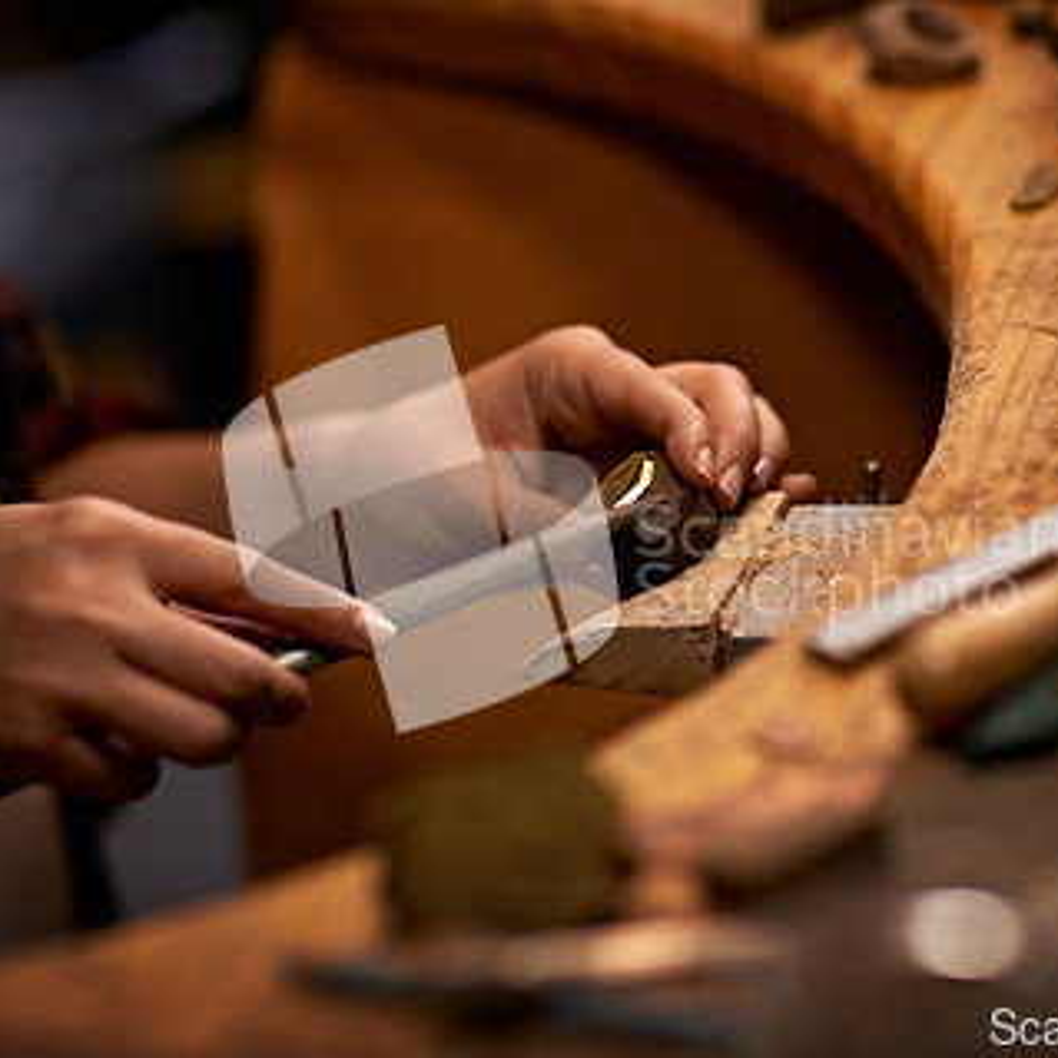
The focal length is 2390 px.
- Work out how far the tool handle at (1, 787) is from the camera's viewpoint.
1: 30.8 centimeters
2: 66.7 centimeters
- 2
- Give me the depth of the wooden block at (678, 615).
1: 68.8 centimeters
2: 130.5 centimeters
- 1
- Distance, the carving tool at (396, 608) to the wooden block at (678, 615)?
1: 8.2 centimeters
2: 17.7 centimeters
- 1
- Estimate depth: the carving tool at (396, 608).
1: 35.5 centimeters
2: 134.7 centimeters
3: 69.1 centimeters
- 3
